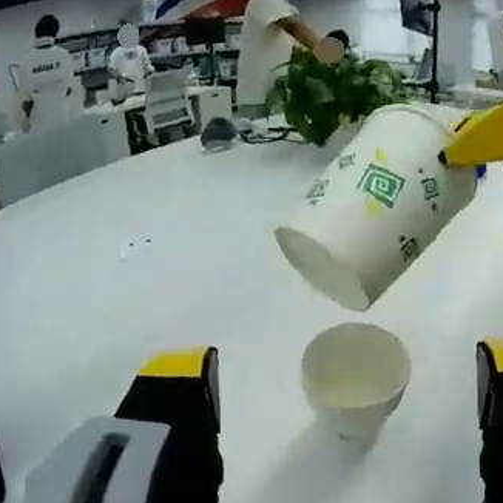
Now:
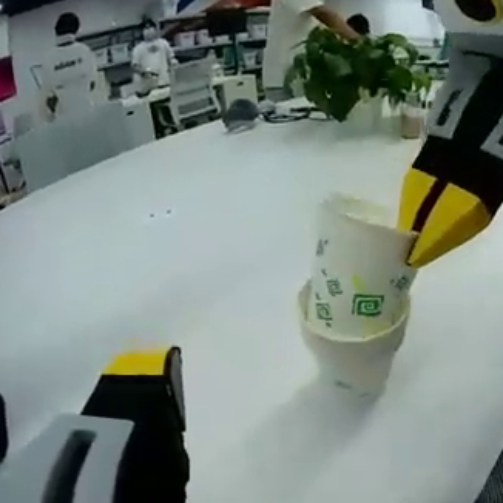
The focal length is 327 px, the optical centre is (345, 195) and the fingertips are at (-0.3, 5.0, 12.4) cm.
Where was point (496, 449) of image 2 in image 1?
[483, 486]
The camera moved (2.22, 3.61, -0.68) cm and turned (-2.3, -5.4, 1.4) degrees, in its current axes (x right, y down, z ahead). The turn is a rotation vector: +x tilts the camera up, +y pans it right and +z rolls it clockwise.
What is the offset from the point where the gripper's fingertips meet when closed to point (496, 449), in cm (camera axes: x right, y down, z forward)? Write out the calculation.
Match in image 1: (483, 486)
Lens distortion: too large to triangulate
Estimated depth ≈ 17.7 cm
Right of the camera ≈ 11.8 cm
Down from the camera ≈ 19.9 cm
Offset = (right, down, depth) - fingertips = (11.8, 19.9, 17.7) - (-0.3, 5.0, 12.4) = (12.1, 14.9, 5.3) cm
Between the fingers? no
